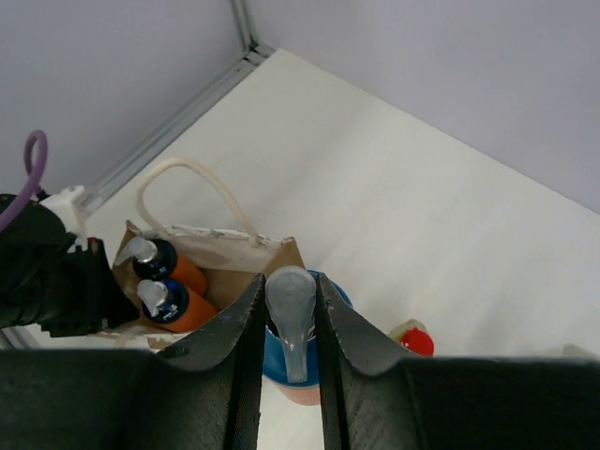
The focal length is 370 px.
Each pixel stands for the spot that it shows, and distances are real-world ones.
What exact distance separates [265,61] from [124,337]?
2.017 ft

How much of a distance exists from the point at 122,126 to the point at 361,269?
0.532m

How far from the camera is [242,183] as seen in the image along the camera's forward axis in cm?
64.9

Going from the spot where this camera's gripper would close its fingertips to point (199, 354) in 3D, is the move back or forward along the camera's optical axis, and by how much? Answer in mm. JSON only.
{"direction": "back", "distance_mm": 78}

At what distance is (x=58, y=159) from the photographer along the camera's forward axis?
652mm

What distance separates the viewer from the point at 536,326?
1.654 ft

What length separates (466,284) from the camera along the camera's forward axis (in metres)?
0.537

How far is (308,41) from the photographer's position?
27.95 inches

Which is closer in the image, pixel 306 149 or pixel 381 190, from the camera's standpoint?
pixel 381 190

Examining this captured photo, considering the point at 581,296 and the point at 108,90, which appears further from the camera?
the point at 108,90

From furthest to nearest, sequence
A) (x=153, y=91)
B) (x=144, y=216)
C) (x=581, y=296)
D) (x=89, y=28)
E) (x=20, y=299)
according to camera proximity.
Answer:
(x=153, y=91), (x=89, y=28), (x=581, y=296), (x=144, y=216), (x=20, y=299)

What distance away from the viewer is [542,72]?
1.508 ft

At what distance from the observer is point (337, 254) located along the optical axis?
0.576 m

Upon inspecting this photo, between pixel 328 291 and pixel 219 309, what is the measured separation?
46.0cm

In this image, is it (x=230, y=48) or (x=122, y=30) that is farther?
(x=230, y=48)

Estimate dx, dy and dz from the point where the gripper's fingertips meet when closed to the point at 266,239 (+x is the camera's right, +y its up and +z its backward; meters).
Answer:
(-0.035, 0.007, -0.281)

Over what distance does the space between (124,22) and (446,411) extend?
2.415 ft

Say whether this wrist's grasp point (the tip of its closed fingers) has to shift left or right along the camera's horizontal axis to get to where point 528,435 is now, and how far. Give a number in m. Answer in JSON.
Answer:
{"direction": "right", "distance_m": 0.023}

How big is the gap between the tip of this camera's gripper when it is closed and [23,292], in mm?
282

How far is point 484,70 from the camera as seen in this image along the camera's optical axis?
51.2 centimetres

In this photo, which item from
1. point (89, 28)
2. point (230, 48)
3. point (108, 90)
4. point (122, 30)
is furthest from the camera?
point (230, 48)

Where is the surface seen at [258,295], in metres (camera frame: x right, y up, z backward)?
(-0.013, -0.021, -0.115)

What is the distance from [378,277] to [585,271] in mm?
300

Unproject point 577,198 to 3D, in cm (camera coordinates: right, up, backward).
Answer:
(43.6, 4.7, -57.1)

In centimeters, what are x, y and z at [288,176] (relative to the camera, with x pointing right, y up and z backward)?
(-2.0, 9.0, -64.6)

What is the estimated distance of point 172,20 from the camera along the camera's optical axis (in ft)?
2.168

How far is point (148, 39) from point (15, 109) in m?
0.244
